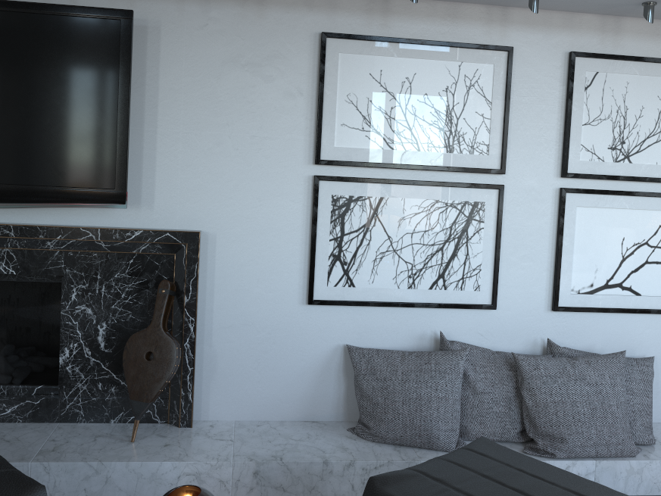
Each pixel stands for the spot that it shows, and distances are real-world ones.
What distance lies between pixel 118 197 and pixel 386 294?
112 centimetres

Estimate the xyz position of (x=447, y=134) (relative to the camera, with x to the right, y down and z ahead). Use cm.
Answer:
(48, -46, 271)

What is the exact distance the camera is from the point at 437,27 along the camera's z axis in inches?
105

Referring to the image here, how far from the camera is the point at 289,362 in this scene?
2758 mm

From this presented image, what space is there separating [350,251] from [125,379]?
101cm

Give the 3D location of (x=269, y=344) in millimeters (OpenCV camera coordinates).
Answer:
(-245, 387, 2739)

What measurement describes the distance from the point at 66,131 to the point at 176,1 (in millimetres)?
651

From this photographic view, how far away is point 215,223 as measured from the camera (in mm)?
2654

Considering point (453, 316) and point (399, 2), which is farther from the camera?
point (453, 316)

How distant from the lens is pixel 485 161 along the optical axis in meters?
2.74

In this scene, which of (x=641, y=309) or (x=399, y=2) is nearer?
(x=399, y=2)

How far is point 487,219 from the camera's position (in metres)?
2.78

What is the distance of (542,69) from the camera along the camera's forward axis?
275 cm

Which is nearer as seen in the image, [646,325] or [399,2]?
[399,2]

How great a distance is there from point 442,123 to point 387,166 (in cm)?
29

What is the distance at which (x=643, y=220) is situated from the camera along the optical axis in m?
2.86

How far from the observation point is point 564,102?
2774 mm

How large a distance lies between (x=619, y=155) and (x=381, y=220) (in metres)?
1.06

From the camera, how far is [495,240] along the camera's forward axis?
279cm

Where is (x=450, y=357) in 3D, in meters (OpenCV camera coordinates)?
(0.47, 0.42, 2.63)

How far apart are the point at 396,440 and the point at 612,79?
171 centimetres
